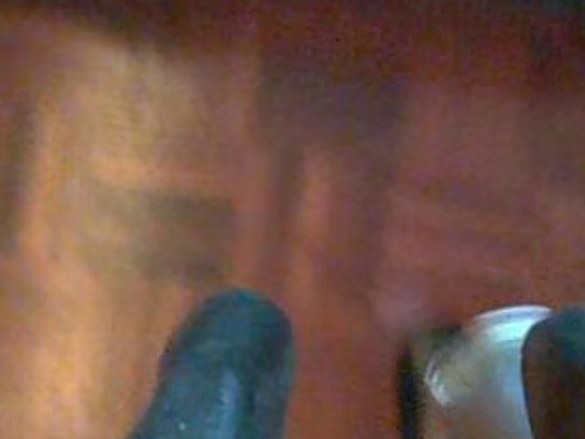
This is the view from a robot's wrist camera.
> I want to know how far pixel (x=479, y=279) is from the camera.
665 millimetres.
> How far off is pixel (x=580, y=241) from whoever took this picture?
653 millimetres.
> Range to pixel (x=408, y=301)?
674 millimetres.
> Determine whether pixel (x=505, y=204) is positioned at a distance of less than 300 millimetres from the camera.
No.
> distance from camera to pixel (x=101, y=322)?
707 millimetres.
